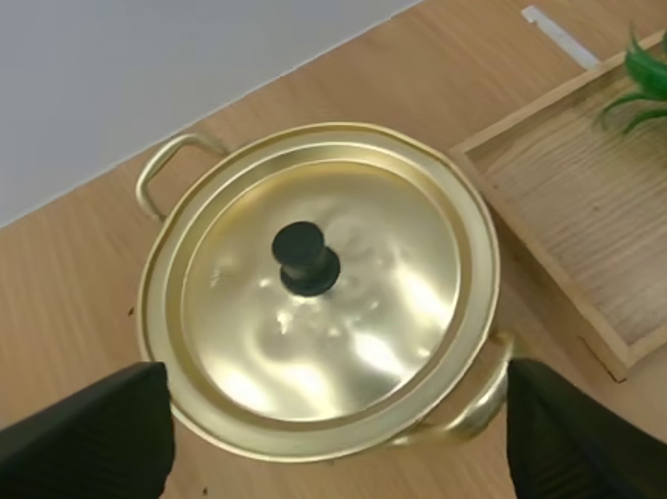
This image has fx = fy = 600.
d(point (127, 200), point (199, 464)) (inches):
7.5
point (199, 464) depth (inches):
12.8
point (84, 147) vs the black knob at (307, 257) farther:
point (84, 147)
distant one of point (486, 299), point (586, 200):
point (586, 200)
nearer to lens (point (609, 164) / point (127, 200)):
point (609, 164)
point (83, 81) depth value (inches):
15.0
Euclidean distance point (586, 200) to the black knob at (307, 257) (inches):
7.0
